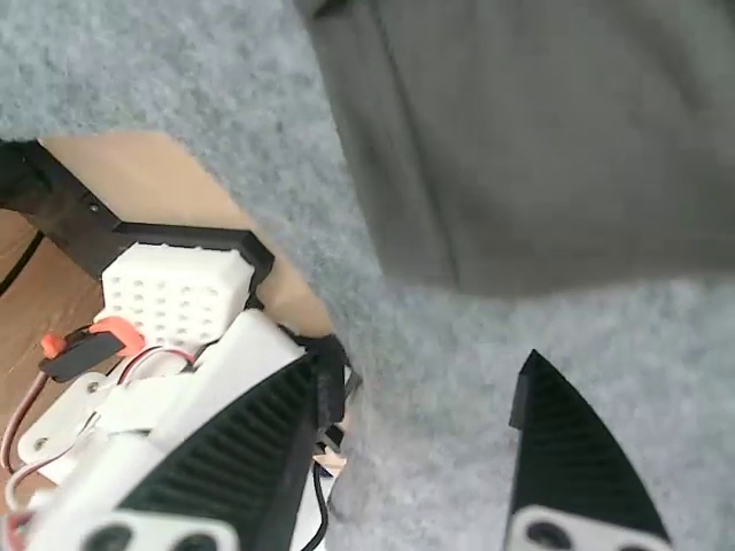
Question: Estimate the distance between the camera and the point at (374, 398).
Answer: Approximately 203 millimeters

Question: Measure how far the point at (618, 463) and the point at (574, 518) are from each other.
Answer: Approximately 20 millimeters

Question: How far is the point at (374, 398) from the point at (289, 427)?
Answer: Approximately 104 millimeters

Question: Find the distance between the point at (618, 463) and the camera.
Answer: Approximately 91 millimeters

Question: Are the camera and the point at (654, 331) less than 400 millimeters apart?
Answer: Yes

